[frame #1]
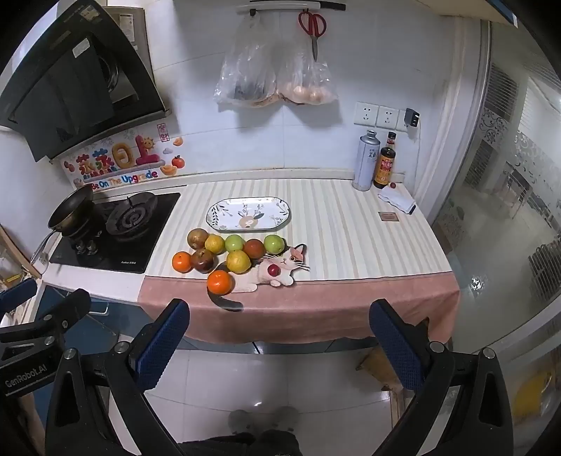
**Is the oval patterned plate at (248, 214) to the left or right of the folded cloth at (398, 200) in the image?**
left

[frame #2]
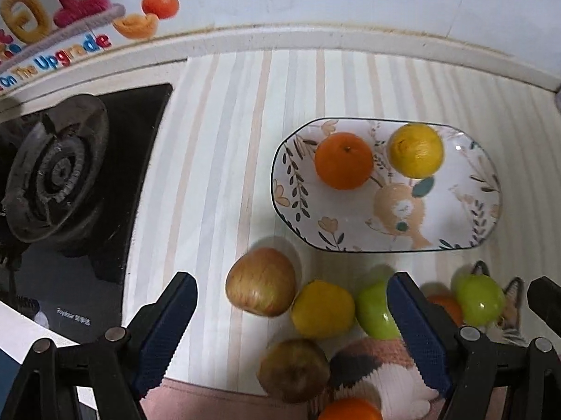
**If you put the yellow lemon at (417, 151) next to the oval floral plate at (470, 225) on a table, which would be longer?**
oval floral plate

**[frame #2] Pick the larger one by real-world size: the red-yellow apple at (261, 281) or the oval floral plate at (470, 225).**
oval floral plate

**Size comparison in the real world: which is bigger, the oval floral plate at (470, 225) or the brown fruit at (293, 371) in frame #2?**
oval floral plate

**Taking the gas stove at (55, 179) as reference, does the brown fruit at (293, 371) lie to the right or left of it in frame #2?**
right

